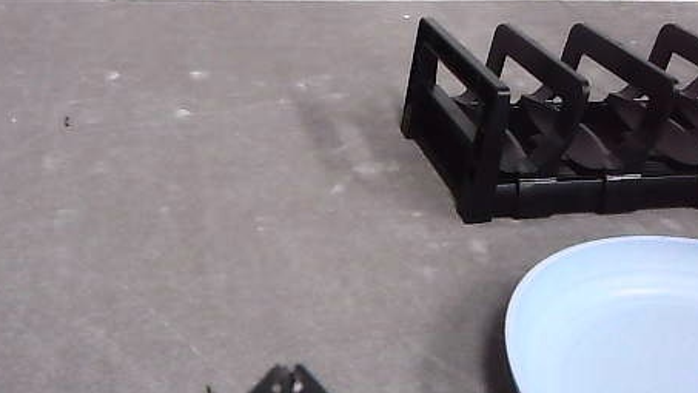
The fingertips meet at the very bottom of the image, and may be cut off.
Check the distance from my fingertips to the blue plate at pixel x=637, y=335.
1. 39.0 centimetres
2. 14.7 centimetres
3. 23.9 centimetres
3.
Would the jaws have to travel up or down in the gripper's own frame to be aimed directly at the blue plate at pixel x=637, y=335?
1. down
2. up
1.
